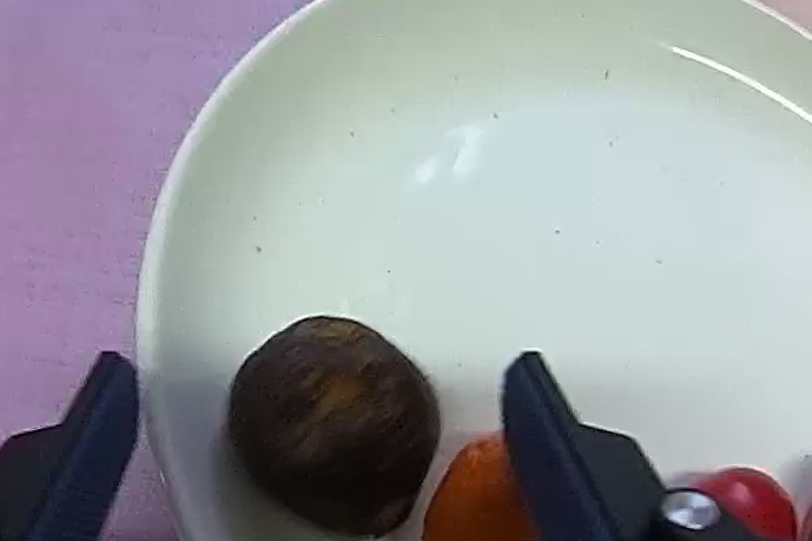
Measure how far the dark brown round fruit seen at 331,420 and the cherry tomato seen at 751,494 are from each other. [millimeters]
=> 88 millimeters
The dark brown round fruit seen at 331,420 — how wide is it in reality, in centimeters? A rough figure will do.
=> 4 centimeters
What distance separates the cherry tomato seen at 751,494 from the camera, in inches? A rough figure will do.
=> 5 inches
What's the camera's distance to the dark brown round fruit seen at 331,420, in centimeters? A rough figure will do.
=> 13 centimeters
